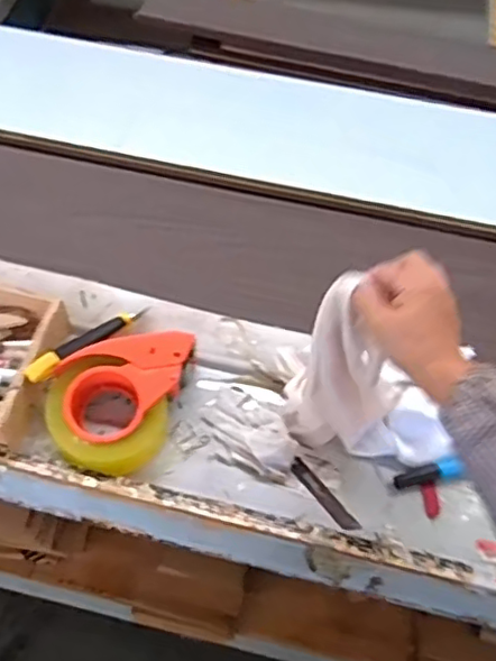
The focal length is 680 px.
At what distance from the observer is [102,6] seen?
7.669 feet

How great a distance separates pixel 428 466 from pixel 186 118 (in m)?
0.626

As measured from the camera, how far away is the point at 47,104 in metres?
1.016

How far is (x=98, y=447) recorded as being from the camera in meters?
0.649

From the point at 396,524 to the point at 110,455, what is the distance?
0.955 ft

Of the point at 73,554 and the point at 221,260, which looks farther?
the point at 73,554

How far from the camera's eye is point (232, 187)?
894mm

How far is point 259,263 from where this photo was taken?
0.883 meters

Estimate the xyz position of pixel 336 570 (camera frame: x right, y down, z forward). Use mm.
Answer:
(87, 242, 670)

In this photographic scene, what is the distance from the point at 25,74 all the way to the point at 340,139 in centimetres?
47.4

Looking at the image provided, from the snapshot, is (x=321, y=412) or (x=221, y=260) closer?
(x=321, y=412)

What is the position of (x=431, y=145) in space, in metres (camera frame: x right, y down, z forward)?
(0.253, -0.254, 0.995)

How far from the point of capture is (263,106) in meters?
1.013

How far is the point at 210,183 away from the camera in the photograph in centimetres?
89.5

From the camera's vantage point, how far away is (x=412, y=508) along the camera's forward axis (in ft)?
2.235

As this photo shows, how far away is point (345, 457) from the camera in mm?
700

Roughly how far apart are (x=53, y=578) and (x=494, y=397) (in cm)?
87.9

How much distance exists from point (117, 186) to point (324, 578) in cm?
55.6

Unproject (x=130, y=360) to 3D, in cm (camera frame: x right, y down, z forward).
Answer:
(-12.0, 3.2, 68.1)

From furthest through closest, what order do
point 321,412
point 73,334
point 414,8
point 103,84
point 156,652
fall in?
point 414,8 → point 156,652 → point 103,84 → point 73,334 → point 321,412

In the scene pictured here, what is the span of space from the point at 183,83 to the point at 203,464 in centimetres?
59.7

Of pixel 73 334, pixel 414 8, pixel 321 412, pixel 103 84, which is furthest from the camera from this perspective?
pixel 414 8
